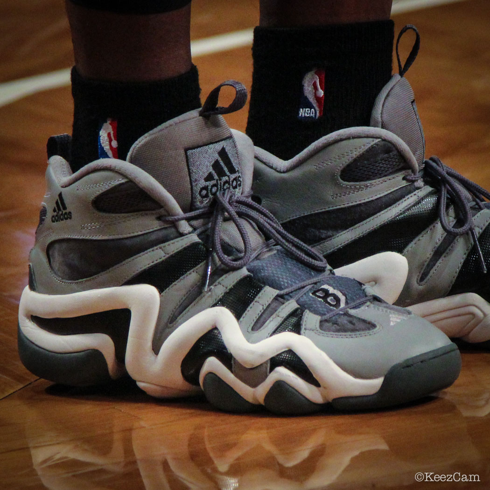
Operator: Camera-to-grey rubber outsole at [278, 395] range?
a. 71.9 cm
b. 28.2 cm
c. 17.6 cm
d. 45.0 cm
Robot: a.
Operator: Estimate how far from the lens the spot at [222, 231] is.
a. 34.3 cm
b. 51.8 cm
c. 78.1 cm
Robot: c.
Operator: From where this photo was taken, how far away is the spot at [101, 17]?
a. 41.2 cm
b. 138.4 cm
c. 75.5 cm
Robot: c.
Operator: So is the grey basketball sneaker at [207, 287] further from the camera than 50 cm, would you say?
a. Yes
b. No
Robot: a.
